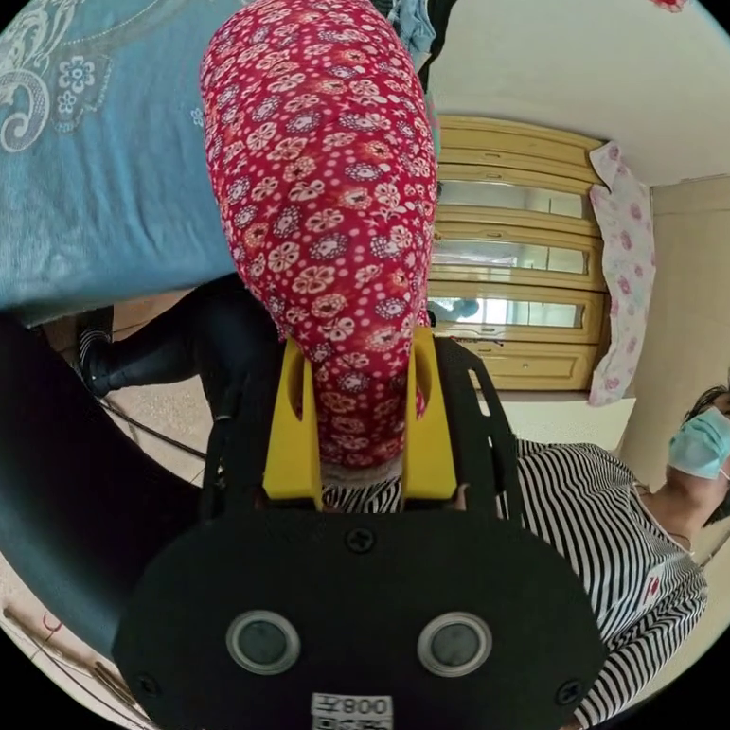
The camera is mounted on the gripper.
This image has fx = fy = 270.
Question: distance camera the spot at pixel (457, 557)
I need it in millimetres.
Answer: 47 mm

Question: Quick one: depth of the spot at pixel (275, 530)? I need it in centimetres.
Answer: 5.1 cm

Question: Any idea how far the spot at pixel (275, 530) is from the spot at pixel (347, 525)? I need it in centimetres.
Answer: 1.6 cm

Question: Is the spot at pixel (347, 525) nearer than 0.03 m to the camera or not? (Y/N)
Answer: N

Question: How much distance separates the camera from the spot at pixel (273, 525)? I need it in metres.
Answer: 0.052 m

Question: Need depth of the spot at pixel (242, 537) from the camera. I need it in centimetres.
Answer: 4.9 cm

